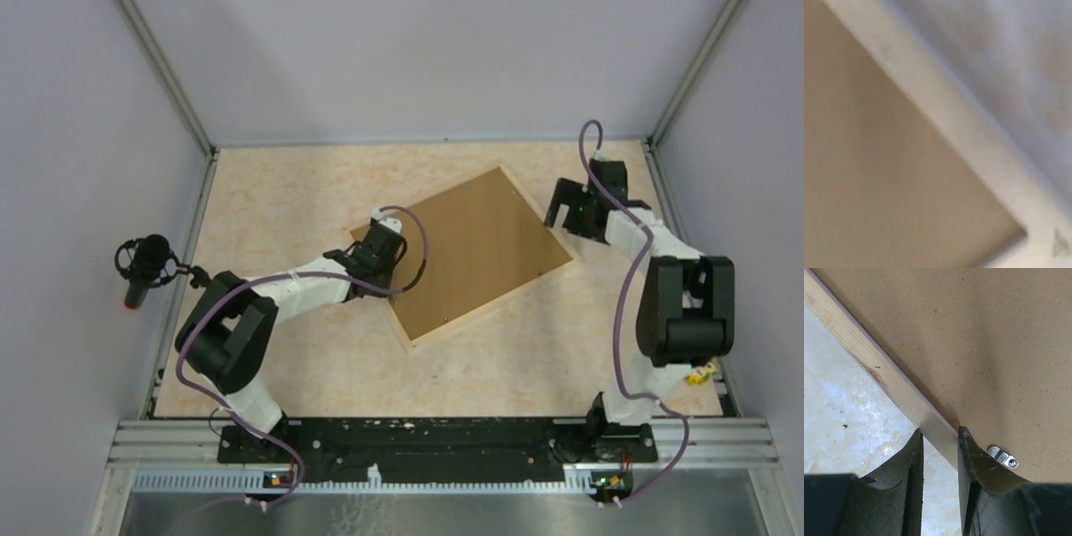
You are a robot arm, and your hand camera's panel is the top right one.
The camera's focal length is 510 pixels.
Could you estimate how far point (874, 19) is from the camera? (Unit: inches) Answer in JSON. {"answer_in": 8.0}
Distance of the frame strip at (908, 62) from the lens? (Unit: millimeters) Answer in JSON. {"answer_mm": 206}
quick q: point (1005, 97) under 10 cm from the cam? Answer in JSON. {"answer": false}
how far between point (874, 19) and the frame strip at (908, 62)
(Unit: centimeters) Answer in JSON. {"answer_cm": 2.2}
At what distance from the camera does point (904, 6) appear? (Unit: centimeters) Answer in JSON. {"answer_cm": 20.1}
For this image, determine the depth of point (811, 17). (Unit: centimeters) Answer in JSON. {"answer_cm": 20.8}
